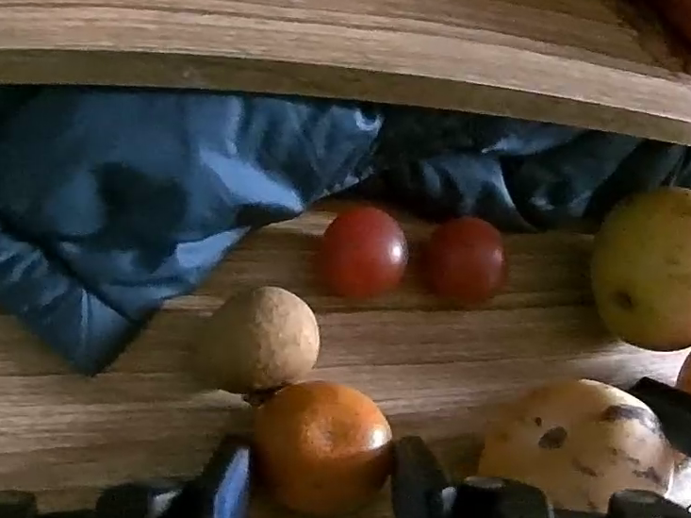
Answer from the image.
[request] In the camera's image, would moving the small orange at (322,441) straight to the right head it toward the yellow-orange round fruit at (668,249)?
[reply] yes
[request] Suppose each object is pasted where the other one was. Is the yellow-orange round fruit at (668,249) now to the left or right of the small orange at (322,441)?
[reply] left
